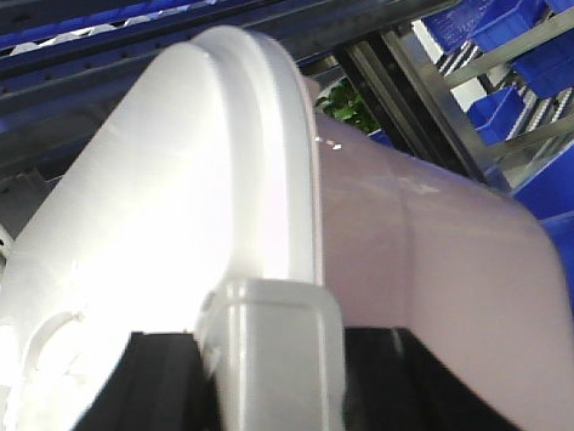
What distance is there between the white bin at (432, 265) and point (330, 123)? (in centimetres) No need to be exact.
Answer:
5 centimetres
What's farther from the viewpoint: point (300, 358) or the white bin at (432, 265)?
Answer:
the white bin at (432, 265)
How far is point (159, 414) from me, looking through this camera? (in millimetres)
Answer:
83 millimetres
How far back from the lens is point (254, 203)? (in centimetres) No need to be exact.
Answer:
11 centimetres
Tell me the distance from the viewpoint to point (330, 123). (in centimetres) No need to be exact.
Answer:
17 centimetres
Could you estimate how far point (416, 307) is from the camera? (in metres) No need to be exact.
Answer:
0.15 metres
